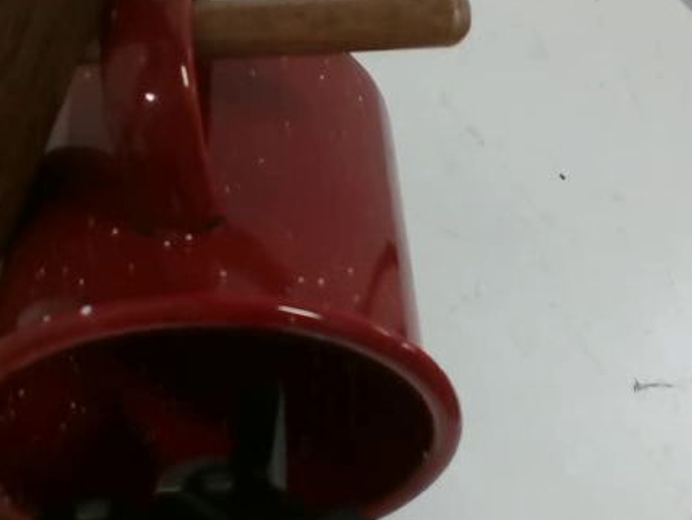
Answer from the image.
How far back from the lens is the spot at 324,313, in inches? 6.3
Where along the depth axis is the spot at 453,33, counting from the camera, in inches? 6.1
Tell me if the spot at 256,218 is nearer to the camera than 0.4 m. yes
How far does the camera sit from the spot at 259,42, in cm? 15.4
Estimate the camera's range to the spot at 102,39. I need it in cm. 14.9
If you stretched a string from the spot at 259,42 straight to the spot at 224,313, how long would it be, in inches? 1.7
